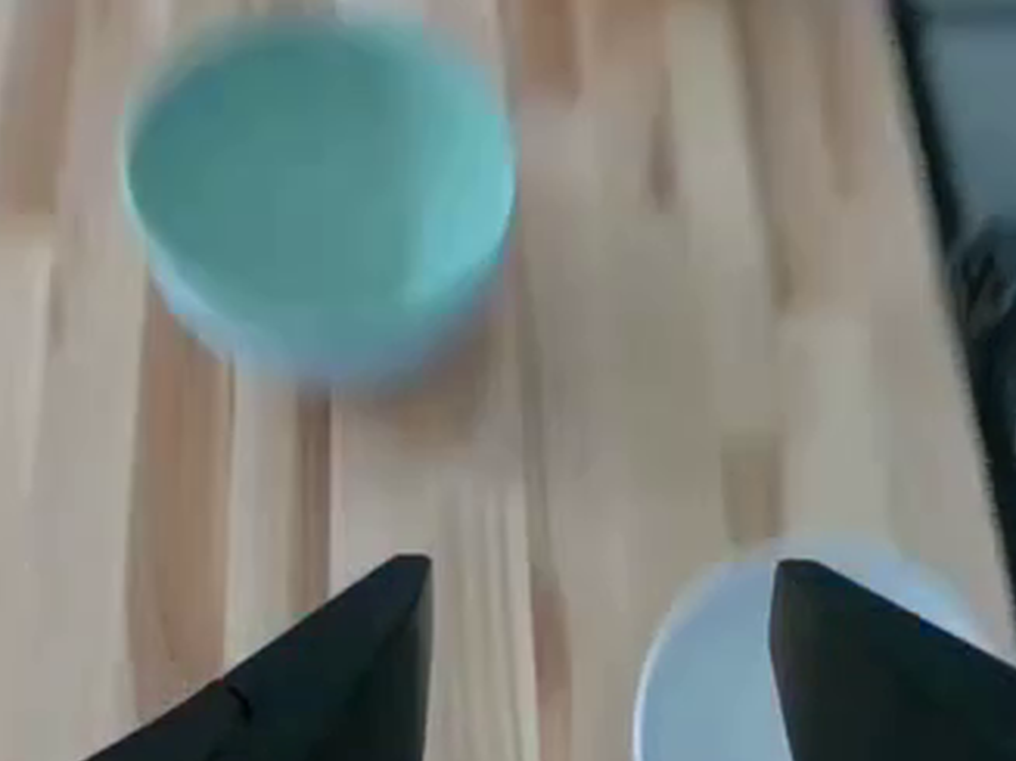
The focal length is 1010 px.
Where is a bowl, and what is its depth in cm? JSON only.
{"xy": [318, 150], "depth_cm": 42.6}
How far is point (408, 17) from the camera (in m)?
0.549
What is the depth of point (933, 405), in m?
0.509
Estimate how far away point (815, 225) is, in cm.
53.6
